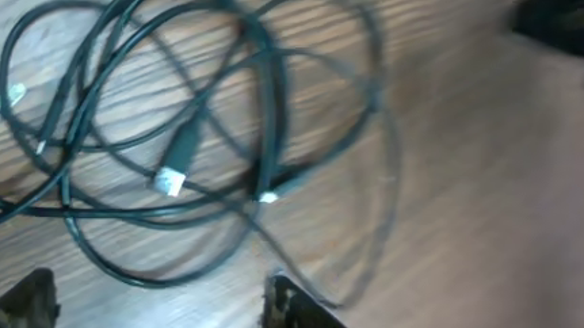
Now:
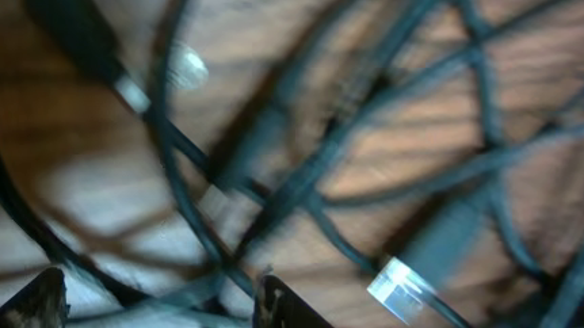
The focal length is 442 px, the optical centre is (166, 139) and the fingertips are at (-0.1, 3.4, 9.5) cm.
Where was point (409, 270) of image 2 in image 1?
[170, 169]
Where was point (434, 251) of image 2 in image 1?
[179, 155]
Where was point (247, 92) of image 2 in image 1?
[51, 96]
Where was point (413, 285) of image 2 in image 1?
[172, 176]
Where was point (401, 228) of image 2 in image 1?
[166, 151]
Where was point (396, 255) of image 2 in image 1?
[164, 165]
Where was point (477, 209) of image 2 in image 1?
[198, 129]
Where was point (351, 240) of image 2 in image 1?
[138, 163]
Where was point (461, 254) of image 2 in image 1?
[195, 154]
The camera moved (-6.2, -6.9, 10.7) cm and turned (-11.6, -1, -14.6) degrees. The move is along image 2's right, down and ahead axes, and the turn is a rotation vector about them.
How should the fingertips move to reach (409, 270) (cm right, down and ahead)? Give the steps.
Match in image 1: (170, 169)
Lens distortion: small
Corrected for the turn = (170, 169) rotated by (11.6, 1, 14.6) degrees = (181, 81)
Shift in x = 181 − 409 = -228 px
Pixels from centre = 181 − 166 = 15 px
Depth = (focal length × move right − pixels from centre × move ahead) ÷ shift = (442 × (-6.2) − 15 × 10.7) ÷ (-228) = (-2740.4 − 160.5) ÷ (-228) = -2900.9 ÷ (-228) = 12.7 cm
Right of the camera = (x − centre x) × depth ÷ focal length = (409 − 166) × 12.7 ÷ 442 = 7.0 cm
Down from the camera = (y − centre y) × depth ÷ focal length = (270 − 139) × 12.7 ÷ 442 = 3.8 cm
Offset = (right, down, depth) − fingertips = (7.0, 3.8, 12.7) − (-0.1, 3.4, 9.5) = (7.1, 0.4, 3.2) cm
Would the fingertips close on that exact spot? no
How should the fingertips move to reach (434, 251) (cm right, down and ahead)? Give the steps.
Match in image 1: (179, 155)
Lens distortion: small
Corrected for the turn = (179, 155) rotated by (11.6, 1, 14.6) degrees = (194, 70)
Shift in x = 194 − 434 = -240 px
Pixels from centre = 194 − 166 = 28 px
Depth = (focal length × move right − pixels from centre × move ahead) ÷ shift = (442 × (-6.2) − 28 × 10.7) ÷ (-240) = (-2740.4 − 299.6) ÷ (-240) = -3040 ÷ (-240) = 12.7 cm
Right of the camera = (x − centre x) × depth ÷ focal length = (434 − 166) × 12.7 ÷ 442 = 7.7 cm
Down from the camera = (y − centre y) × depth ÷ focal length = (251 − 139) × 12.7 ÷ 442 = 3.2 cm
Offset = (right, down, depth) − fingertips = (7.7, 3.2, 12.7) − (-0.1, 3.4, 9.5) = (7.8, -0.2, 3.2) cm
Would the fingertips close on that exact spot? no
